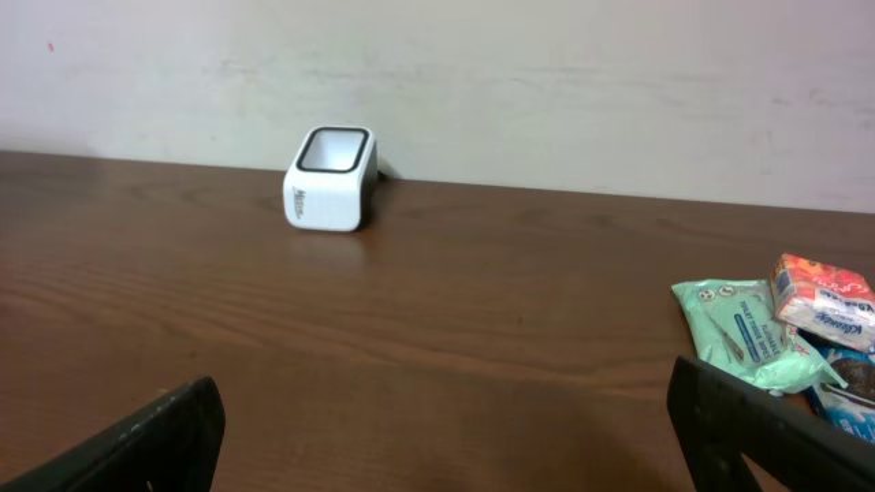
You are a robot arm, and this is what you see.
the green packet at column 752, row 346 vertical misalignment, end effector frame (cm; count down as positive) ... 12.3
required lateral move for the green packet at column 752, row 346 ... right
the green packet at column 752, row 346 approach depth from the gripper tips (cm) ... 18.2
